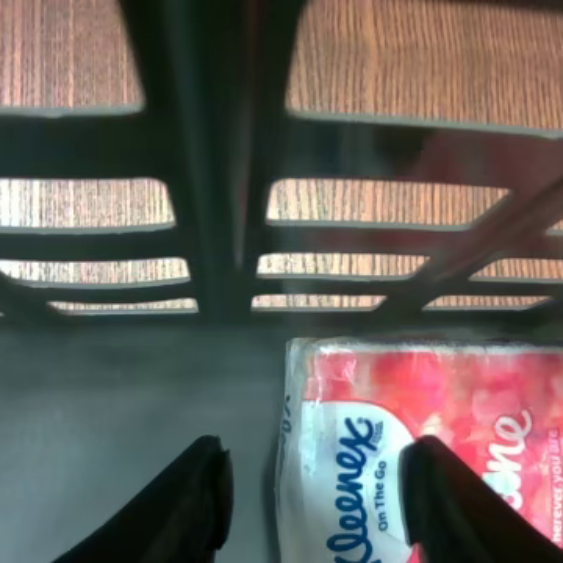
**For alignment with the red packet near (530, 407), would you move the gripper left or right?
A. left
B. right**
B

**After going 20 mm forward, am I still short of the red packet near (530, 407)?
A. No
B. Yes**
A

